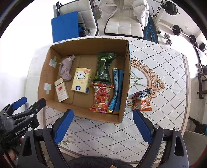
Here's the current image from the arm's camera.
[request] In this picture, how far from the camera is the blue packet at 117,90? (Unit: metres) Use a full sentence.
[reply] Looking through the camera, the blue packet at 117,90 is about 0.273 m away.
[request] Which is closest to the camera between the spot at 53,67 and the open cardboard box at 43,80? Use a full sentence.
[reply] For the spot at 53,67 versus the open cardboard box at 43,80, closer to the camera is the open cardboard box at 43,80.
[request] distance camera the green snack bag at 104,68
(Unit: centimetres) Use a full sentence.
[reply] The range from the camera to the green snack bag at 104,68 is 27.5 cm.
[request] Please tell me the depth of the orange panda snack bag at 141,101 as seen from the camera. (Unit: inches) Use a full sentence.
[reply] The orange panda snack bag at 141,101 appears at a camera distance of 9.7 in.
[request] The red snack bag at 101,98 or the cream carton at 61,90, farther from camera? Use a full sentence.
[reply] Ranking the red snack bag at 101,98 and the cream carton at 61,90 by depth, the farther comes out as the cream carton.
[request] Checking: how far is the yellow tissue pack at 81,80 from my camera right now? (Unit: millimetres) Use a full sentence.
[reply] From the viewpoint of this photo, the yellow tissue pack at 81,80 is 291 mm away.
